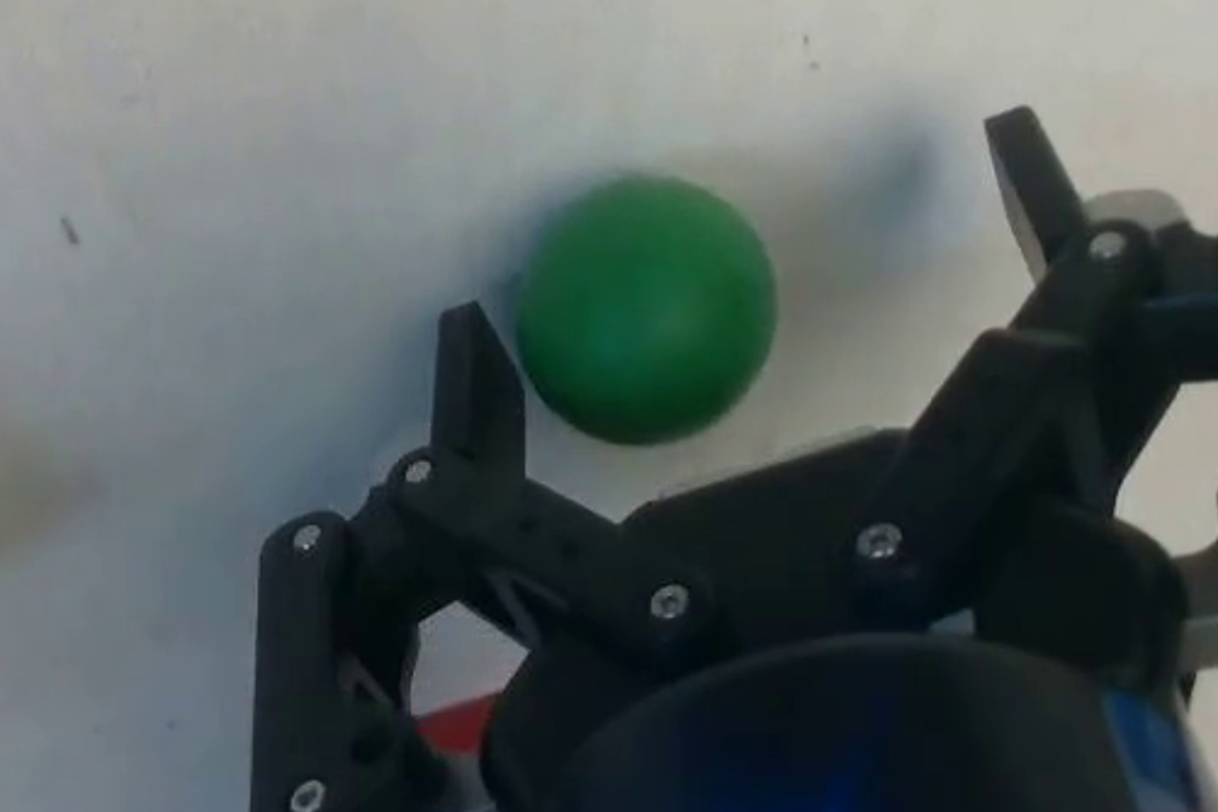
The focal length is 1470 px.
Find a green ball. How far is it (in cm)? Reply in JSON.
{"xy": [647, 295], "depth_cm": 22.5}
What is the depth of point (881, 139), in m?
0.26
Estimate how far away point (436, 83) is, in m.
0.24
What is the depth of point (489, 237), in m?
0.26
